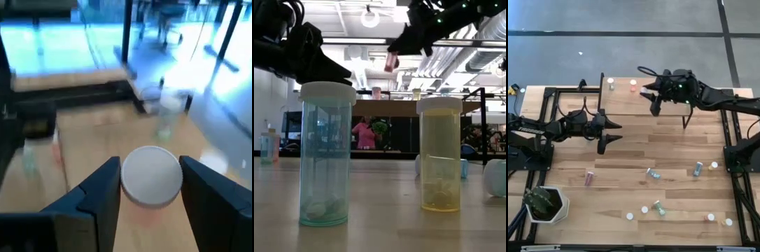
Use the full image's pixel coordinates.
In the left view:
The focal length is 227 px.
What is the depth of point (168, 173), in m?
0.099
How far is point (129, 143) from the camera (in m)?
0.300
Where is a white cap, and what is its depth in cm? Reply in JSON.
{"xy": [151, 174], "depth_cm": 9.8}
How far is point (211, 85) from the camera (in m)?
2.482
